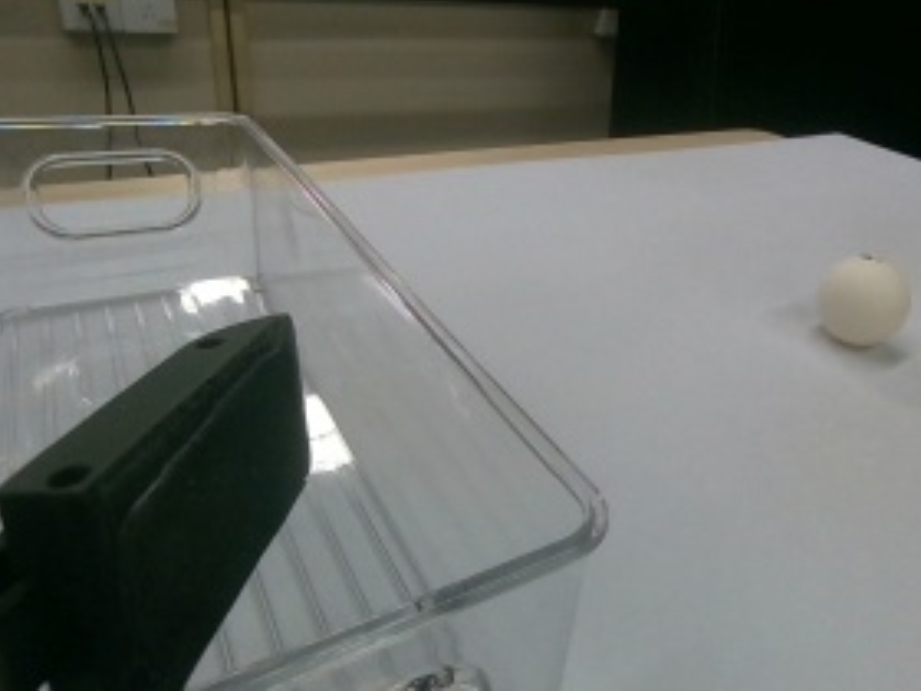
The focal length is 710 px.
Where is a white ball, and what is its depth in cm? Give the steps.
Pixel: (863, 291)
Endpoints: (820, 299), (909, 299)
Apparent size = 909 − 820 = 89 px
Physical size ≈ 3.6 cm
Depth = focal length × physical size / apparent size = 710 × 3.6 / 89 = 28.7 cm
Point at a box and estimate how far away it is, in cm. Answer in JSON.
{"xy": [93, 238], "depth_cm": 27.7}
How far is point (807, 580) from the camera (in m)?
0.20
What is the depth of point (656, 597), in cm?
18.4
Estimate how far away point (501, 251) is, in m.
0.37
